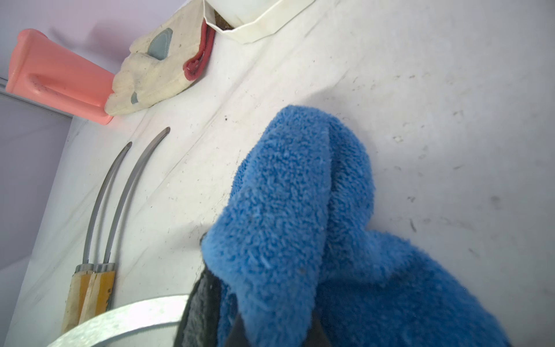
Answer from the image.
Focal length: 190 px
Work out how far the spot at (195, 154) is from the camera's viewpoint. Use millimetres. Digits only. 191
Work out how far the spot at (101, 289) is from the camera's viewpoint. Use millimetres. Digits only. 205
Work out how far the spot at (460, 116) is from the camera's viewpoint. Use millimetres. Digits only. 87
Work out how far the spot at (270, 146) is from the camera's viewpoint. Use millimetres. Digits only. 77
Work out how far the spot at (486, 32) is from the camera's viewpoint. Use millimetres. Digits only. 89
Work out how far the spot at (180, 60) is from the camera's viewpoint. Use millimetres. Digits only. 230
